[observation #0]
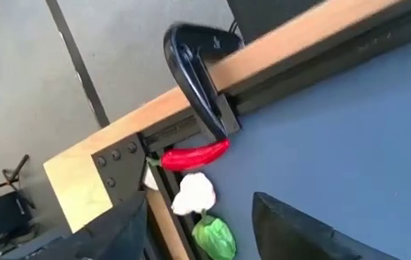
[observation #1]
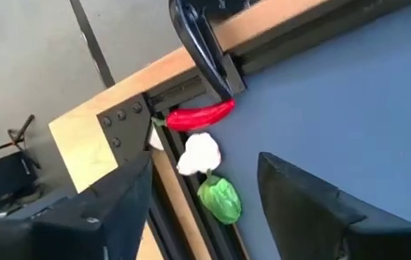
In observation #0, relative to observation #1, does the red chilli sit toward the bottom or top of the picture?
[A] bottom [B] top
[A] bottom
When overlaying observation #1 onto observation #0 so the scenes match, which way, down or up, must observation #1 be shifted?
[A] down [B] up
[A] down
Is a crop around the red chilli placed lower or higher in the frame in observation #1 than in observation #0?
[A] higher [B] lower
[A] higher
